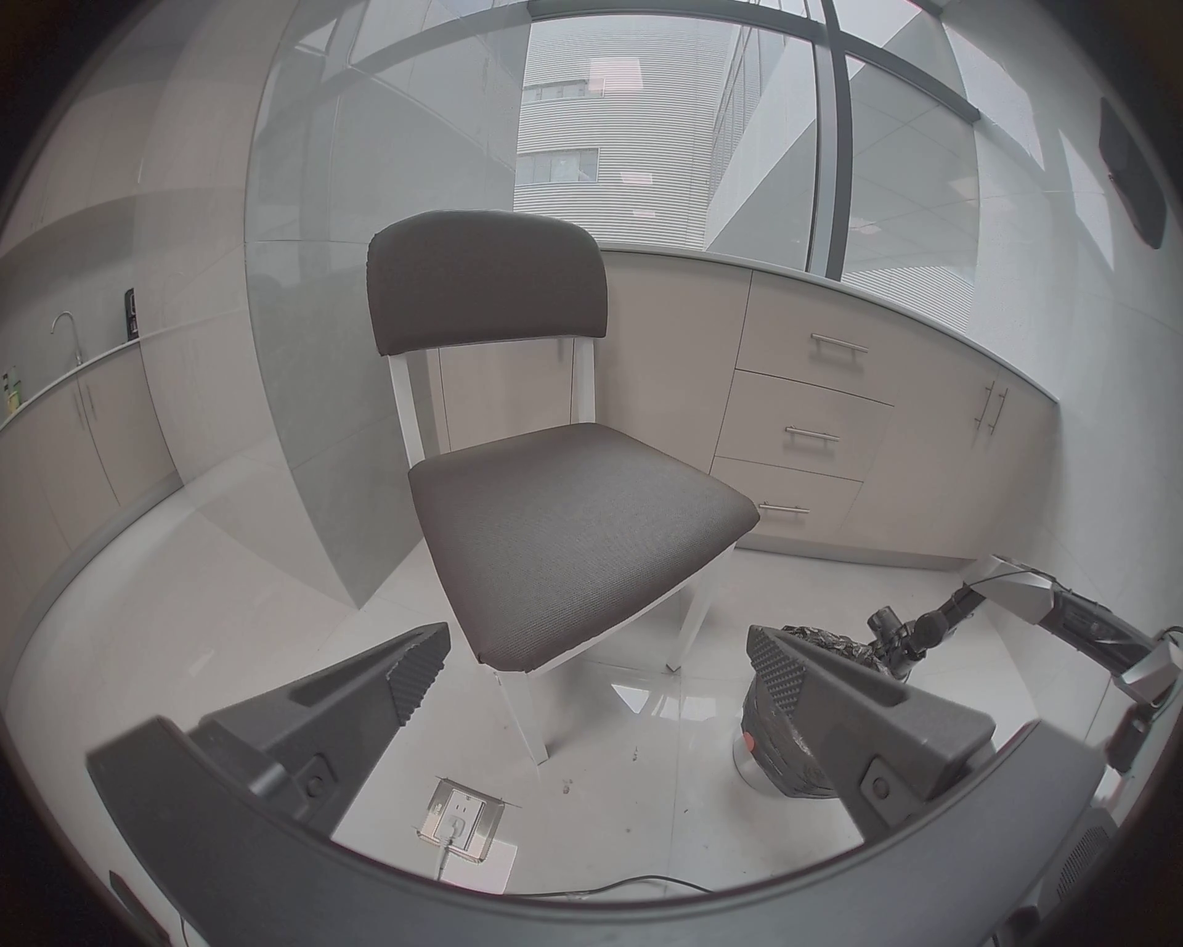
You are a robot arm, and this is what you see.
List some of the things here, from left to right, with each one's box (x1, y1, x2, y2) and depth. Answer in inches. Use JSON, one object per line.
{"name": "dark brown chair", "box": [367, 211, 759, 763], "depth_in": 11.9}
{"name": "beige drawer cabinet", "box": [711, 457, 861, 541], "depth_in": 31.8}
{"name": "beige drawer cabinet", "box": [716, 371, 892, 480], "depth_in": 27.8}
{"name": "beige drawer cabinet", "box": [737, 273, 914, 404], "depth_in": 23.4}

